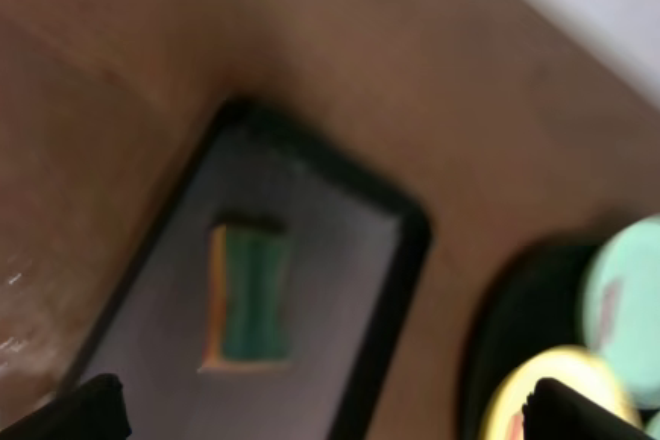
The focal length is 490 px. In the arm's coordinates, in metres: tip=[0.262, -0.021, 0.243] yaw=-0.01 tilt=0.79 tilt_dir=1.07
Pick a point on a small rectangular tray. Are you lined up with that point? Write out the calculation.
Small rectangular tray: at (248, 437)
Spot straight below the gripper: (159, 355)
Gap right in the image ≈ 0.061 m
Gap up in the image ≈ -0.053 m
Image right, in the arm's axes = (cos(yaw), sin(yaw)) = (cos(-0.01), sin(-0.01)) = (1.000, -0.010)
Image up, in the arm's axes = (-sin(yaw), cos(yaw)) = (0.010, 1.000)
Move = gap right × image right + gap up × image up = 0.061 × (1.000, -0.010) + (-0.053) × (0.010, 1.000) = (0.060, -0.054) m
Goal = tip + move = (0.262, -0.021) + (0.060, -0.054) = (0.322, -0.075) m
Length of the move = √(0.060² + (-0.054)²) = 0.081 m
Lined up (within 0.02 m)? 0.081 ≥ 0.02, so no
